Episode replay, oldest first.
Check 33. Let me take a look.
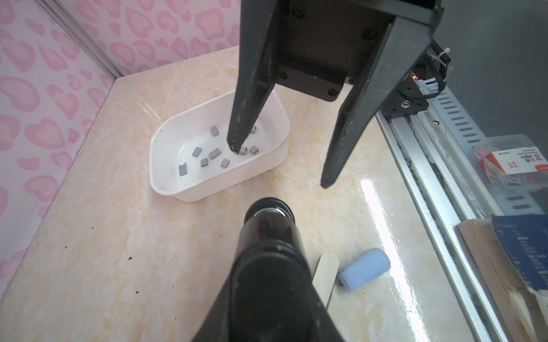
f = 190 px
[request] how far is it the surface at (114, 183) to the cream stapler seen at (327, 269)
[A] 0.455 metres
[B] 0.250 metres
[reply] A
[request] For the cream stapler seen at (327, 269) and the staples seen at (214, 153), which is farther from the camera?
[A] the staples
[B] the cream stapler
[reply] A
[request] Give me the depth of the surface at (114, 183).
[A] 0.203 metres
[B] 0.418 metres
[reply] B
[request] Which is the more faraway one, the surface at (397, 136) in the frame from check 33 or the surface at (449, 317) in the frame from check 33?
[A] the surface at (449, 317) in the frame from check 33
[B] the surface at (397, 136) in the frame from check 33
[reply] B
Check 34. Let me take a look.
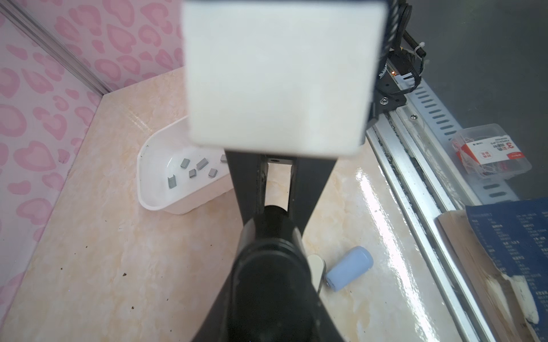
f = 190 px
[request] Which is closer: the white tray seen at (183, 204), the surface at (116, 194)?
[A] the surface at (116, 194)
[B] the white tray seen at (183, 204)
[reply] B
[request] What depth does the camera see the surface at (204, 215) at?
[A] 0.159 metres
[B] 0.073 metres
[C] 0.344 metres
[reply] C
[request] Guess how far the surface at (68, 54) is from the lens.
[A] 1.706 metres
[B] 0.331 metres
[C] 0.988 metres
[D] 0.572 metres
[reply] D
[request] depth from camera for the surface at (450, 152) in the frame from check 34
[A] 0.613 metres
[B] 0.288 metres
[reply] B
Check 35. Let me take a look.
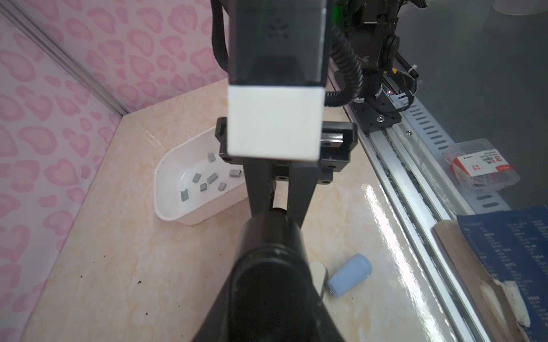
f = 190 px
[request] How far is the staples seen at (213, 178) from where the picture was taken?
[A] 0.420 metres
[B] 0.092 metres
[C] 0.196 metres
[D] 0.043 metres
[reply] A
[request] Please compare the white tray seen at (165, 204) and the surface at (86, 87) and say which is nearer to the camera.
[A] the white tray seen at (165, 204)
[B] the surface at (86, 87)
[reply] A
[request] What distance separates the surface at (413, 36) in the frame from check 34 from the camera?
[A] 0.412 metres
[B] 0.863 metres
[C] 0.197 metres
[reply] A
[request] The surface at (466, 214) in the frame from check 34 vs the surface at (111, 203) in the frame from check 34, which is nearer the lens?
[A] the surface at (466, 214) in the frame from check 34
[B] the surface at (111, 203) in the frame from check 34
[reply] A
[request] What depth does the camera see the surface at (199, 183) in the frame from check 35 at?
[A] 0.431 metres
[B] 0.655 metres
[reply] A
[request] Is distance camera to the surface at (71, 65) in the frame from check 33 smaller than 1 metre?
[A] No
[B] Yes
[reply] B
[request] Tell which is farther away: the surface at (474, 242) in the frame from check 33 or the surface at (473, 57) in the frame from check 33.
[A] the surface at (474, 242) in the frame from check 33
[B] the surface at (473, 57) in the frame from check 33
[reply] B
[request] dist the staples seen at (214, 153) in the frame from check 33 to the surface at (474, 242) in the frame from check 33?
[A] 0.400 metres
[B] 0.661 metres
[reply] A
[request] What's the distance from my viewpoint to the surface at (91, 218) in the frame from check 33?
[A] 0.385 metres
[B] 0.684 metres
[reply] A
